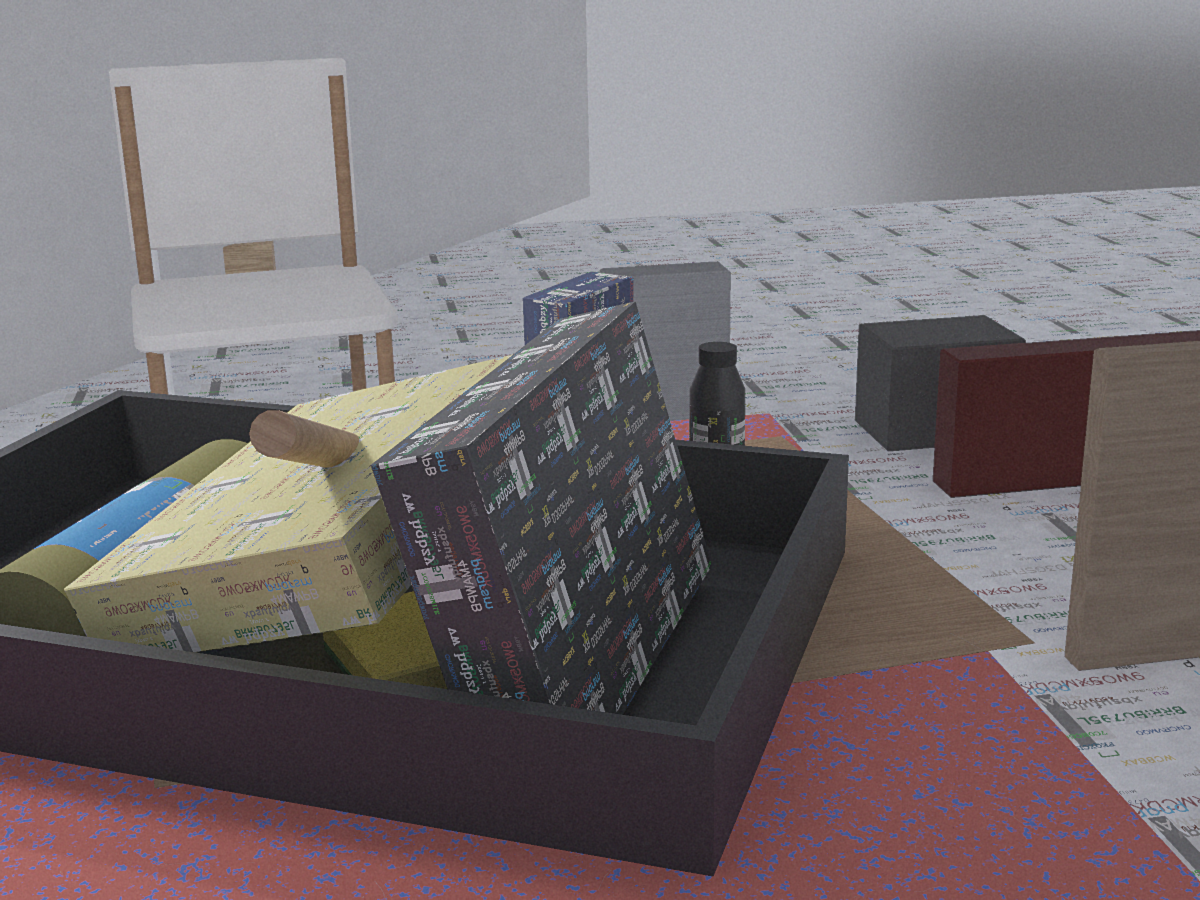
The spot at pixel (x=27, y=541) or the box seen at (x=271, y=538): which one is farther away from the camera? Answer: The spot at pixel (x=27, y=541).
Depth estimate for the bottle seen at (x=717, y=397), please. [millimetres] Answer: 1174 millimeters.
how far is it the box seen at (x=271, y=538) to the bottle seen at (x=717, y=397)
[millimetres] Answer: 462 millimeters.
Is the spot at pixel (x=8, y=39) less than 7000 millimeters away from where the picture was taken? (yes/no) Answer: Yes.
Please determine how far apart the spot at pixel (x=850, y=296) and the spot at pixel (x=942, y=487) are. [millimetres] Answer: 1565 millimeters.
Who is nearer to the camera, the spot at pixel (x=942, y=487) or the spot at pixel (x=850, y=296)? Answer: The spot at pixel (x=942, y=487).
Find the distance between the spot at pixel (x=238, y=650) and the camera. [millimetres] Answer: 954 millimeters.
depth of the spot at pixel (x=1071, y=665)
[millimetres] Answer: 2308 millimeters.
